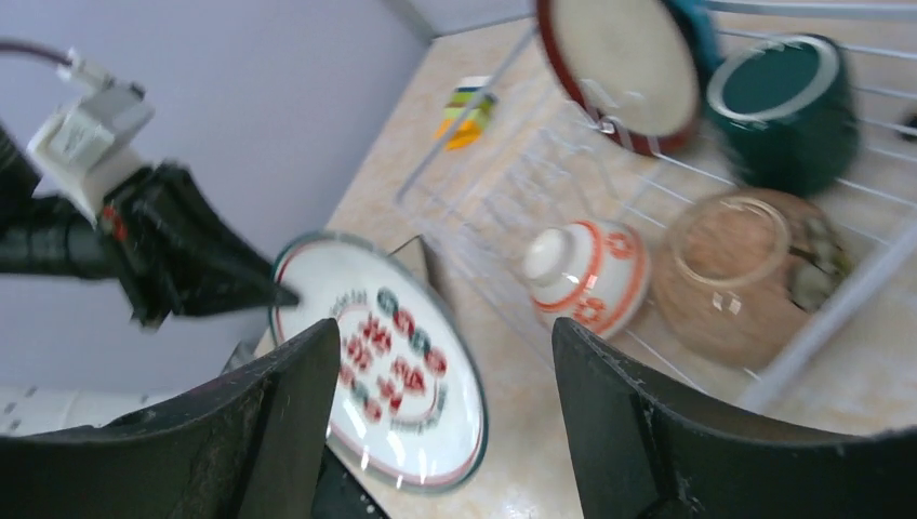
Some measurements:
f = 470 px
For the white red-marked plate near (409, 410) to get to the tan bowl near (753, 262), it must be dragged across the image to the right.
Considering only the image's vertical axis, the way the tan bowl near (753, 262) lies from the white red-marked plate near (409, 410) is up.
